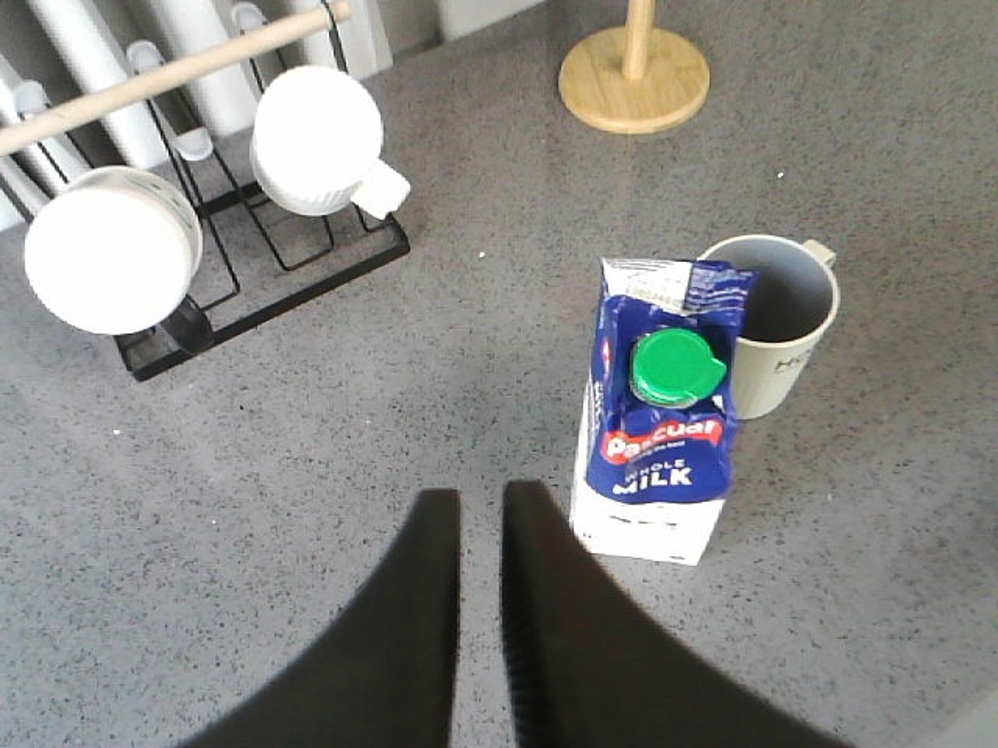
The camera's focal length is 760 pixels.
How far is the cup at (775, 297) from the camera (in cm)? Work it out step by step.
Actual size ≈ 9.3 cm
Edges: (761, 234), (794, 381)
Size in pixels = √((794 - 761)² + (381 - 234)²) = 151 px
Depth = focal length × actual size / size in pixels = 760 × 9.3 / 151 = 46.8 cm
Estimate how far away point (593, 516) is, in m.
0.417
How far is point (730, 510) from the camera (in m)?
0.479
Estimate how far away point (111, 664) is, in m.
0.453
